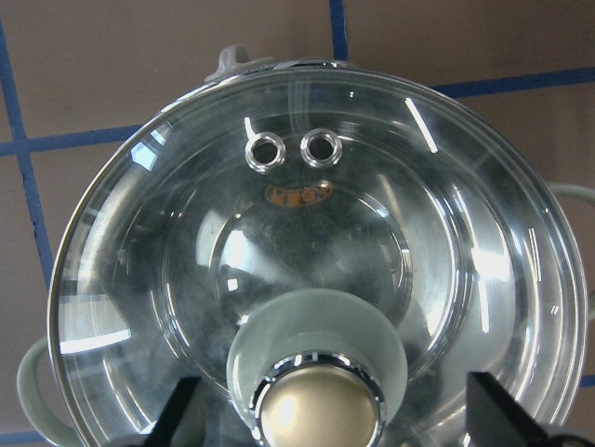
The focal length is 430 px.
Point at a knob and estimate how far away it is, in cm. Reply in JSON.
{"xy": [317, 410], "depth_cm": 13.8}
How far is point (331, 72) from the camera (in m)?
0.177
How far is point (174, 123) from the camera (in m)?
0.182
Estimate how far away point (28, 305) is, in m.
0.338
